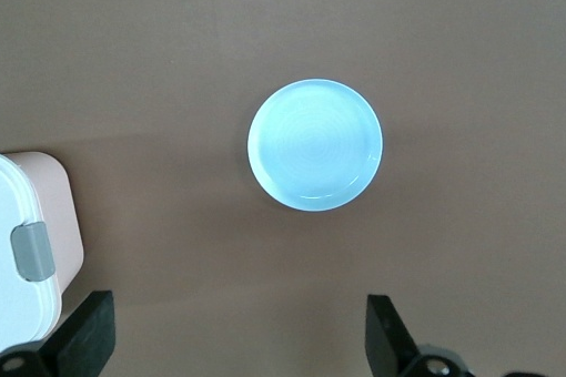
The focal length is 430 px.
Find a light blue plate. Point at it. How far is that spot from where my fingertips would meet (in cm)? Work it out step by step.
Where the fingertips would meet: at (244, 304), depth ≈ 16.4 cm
Light blue plate: at (315, 141), depth ≈ 59.7 cm
Forward = object depth - fingertip depth = 59.7 - 16.4 = 43.3 cm
Right of the fingertips ≈ 7.1 cm
Down from the fingertips ≈ -6.9 cm
Distance = √(forward² + right² + down²) = √(43.3² + 7.1² + (-6.9)²) = 44.4 cm
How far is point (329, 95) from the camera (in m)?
0.583
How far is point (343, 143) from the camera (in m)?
0.597
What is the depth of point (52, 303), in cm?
48.4
